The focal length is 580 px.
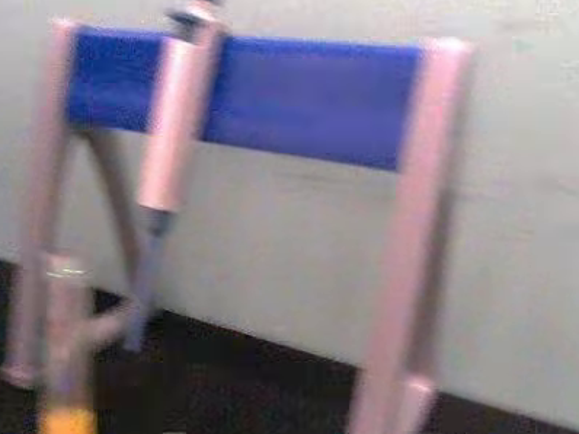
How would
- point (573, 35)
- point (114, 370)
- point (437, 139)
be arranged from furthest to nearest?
point (114, 370)
point (573, 35)
point (437, 139)

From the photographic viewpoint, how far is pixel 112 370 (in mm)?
469

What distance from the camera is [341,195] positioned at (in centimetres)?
47.8

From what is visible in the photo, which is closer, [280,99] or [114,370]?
[280,99]

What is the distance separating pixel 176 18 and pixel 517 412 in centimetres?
37.9

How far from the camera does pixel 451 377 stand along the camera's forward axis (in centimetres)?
46.6

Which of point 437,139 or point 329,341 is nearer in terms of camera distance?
point 437,139

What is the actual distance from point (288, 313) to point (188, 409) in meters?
0.139

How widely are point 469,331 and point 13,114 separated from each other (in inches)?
20.15

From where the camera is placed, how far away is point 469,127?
421mm

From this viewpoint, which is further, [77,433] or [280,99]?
[280,99]

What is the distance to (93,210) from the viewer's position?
1.973 feet

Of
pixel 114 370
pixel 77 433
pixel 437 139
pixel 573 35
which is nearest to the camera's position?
pixel 77 433

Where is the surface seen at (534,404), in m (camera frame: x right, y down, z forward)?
(0.193, 0.147, 0.441)

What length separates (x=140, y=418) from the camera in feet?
1.345

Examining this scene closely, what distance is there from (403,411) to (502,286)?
12.1cm

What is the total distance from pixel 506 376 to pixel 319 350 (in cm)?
16.2

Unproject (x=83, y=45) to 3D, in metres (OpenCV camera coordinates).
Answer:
(-0.147, -0.122, 0.417)

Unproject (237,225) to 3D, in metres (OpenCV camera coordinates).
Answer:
(-0.048, 0.008, 0.527)

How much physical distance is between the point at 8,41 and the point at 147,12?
0.603ft

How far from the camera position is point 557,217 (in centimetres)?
40.8

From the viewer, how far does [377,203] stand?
466 millimetres

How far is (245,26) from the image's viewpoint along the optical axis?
47.9cm
